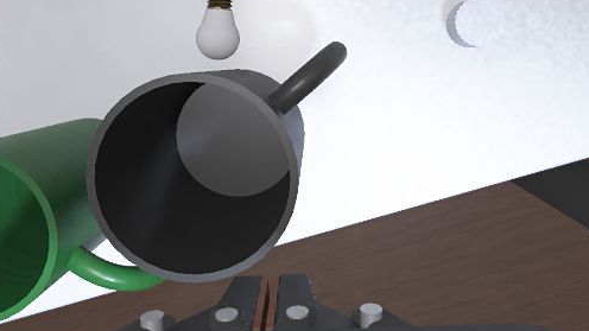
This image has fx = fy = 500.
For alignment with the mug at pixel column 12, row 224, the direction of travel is left.
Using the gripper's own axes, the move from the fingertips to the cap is 9.7 cm right, 8.4 cm up and 13.8 cm forward.
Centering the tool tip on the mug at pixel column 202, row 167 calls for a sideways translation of 4.9 cm left.
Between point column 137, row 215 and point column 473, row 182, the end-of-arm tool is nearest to point column 137, row 215.
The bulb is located 16.5 cm from the end effector's fingertips.
